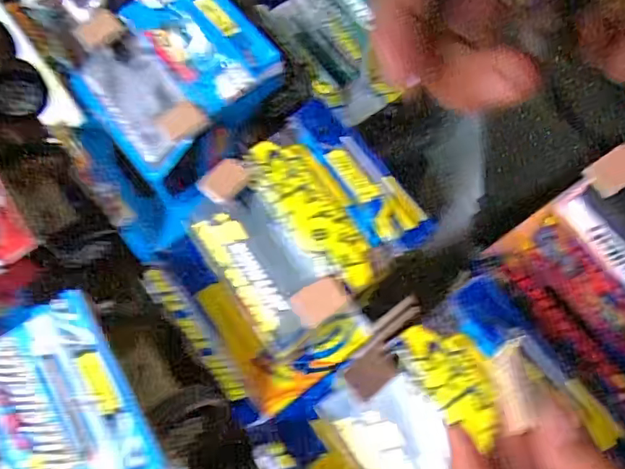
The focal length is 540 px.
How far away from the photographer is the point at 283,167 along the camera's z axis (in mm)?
299

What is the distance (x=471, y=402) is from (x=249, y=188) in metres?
0.16

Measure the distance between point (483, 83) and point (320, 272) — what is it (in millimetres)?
151

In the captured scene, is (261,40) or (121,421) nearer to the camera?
(121,421)

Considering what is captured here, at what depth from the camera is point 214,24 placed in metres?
0.33

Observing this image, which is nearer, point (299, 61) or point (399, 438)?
point (399, 438)

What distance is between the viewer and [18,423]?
0.25 meters

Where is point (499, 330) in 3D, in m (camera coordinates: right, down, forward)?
(0.091, 0.047, 0.262)

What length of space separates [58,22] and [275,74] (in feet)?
0.66

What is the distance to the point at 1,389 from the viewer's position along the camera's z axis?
259 millimetres

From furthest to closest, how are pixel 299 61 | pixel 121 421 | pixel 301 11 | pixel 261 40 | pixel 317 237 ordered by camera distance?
pixel 301 11
pixel 299 61
pixel 261 40
pixel 317 237
pixel 121 421

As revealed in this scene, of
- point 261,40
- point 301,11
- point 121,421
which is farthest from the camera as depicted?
point 301,11

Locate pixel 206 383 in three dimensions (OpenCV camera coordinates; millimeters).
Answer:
(-60, 84, 306)

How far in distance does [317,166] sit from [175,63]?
0.11 m

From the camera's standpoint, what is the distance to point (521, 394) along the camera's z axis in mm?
175

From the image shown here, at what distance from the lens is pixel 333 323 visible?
1.144ft

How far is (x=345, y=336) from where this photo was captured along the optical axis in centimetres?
34.8

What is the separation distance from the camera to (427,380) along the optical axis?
260 millimetres

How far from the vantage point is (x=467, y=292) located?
0.882 ft

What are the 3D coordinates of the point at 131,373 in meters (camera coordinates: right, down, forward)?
(-0.100, 0.076, 0.298)

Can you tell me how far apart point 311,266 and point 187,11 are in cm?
17.8

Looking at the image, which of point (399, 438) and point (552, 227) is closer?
point (399, 438)

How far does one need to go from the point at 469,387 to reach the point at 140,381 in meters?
0.17
